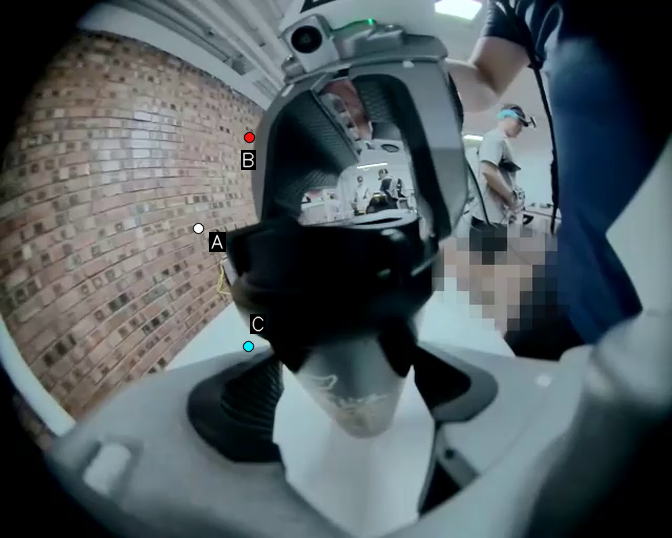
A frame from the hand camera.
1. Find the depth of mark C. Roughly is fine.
25 cm.
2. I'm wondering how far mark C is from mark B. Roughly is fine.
176 cm.
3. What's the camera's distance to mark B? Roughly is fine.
111 cm.
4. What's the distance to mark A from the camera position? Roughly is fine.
75 cm.
